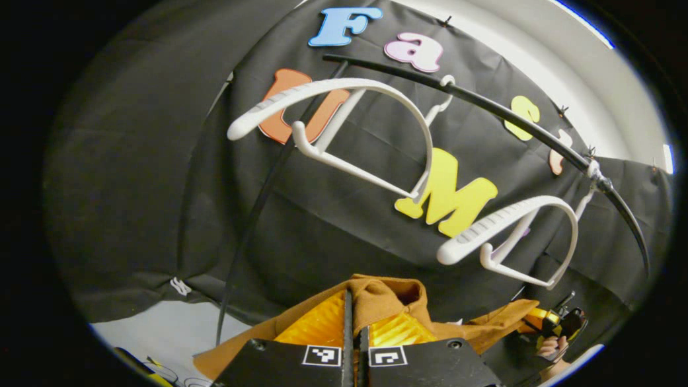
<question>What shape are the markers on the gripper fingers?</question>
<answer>Square</answer>
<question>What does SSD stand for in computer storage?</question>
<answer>Solid-state drive</answer>
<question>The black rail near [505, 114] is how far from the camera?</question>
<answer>approximately 177 mm</answer>
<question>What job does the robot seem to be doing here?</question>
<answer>Hanging up a garment</answer>
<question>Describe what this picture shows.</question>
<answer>A fisheye wrist view of a gripper holding brown fabric below two white hangers on a black rail, with colourful letters on a dark cloth backdrop.</answer>
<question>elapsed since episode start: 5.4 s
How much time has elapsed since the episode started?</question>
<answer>5.4 s have elapsed since the episode started.</answer>
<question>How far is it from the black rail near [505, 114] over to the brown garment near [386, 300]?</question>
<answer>approximately 252 mm</answer>
